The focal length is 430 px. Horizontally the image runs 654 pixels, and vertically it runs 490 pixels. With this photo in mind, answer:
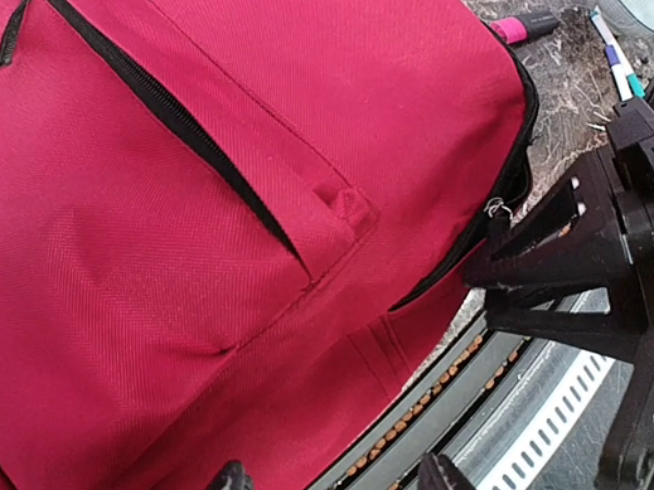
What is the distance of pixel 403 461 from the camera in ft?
0.828

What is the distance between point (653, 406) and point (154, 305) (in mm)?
151

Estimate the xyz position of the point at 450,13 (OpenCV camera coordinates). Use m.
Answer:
(0.075, -0.140, 0.229)

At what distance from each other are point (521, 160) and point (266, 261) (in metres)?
0.151

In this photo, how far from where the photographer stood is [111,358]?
133 mm

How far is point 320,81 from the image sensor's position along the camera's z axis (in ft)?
0.640

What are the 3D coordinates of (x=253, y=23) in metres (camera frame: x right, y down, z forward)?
(-0.037, -0.113, 0.198)

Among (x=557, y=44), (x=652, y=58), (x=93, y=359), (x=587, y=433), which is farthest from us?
(x=652, y=58)

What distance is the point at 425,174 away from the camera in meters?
0.193

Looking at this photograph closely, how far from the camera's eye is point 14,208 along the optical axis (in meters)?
0.142

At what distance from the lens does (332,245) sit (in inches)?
5.61

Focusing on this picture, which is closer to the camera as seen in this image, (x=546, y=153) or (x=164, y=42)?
(x=164, y=42)

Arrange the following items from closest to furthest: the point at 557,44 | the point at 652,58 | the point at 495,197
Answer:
the point at 495,197, the point at 557,44, the point at 652,58

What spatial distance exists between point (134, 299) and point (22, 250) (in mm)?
54

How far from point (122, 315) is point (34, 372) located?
0.146 ft

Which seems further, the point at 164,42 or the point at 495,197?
the point at 495,197

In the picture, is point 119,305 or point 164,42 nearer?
point 119,305

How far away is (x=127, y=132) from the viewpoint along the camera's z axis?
0.499 ft

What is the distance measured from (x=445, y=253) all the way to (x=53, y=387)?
0.176 m

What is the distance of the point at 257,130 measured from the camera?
173 millimetres

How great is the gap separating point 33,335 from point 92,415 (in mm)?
37

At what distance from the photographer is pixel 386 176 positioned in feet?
0.606

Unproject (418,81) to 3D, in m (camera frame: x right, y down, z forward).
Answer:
(0.047, -0.084, 0.209)
